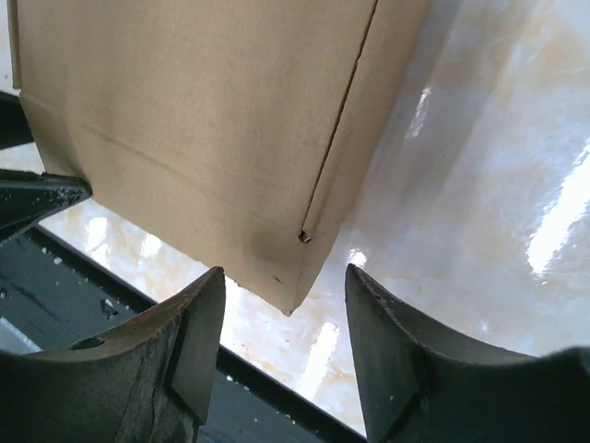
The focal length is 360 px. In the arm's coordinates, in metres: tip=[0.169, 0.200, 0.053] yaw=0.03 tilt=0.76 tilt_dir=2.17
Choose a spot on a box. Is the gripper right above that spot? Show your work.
Box: at (222, 122)
Going straight down, the gripper lands at: (285, 273)
Gap right in the image ≈ -0.021 m
Gap up in the image ≈ 0.060 m
Image right, in the arm's axes = (cos(yaw), sin(yaw)) = (cos(0.03), sin(0.03)) = (1.000, 0.030)
Image up, in the arm's axes = (-sin(yaw), cos(yaw)) = (-0.030, 1.000)
Move = gap right × image right + gap up × image up = -0.021 × (1.000, 0.030) + 0.060 × (-0.030, 1.000) = (-0.023, 0.059) m
Goal = tip + move = (0.169, 0.200) + (-0.023, 0.059) = (0.146, 0.259) m
Distance to move = √((-0.023)² + 0.059²) = 0.063 m
Lined up (within 0.02 m)? 0.063 ≥ 0.02, so no
